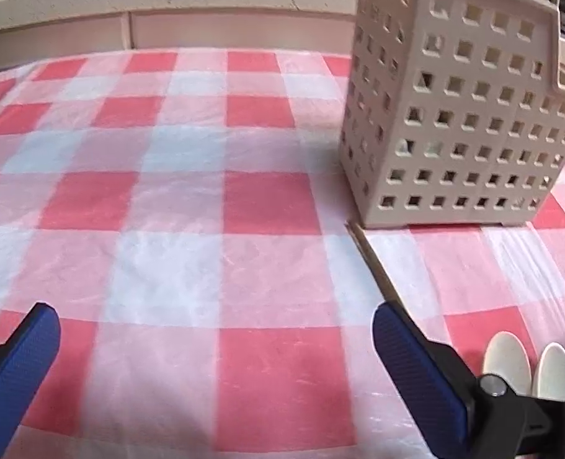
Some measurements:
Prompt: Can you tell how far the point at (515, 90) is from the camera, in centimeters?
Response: 16.0 cm

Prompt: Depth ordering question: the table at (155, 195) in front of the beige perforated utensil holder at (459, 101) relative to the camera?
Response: No

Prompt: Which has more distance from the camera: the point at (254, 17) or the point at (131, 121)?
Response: The point at (254, 17)

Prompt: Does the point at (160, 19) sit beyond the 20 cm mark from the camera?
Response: Yes

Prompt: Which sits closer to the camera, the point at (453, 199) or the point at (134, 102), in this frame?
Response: The point at (453, 199)

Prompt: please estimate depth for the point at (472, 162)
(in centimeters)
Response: 19.2 cm

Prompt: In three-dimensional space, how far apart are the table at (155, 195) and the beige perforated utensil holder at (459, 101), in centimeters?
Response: 18.0 cm

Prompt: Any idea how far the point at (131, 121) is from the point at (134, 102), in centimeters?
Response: 3.7 cm

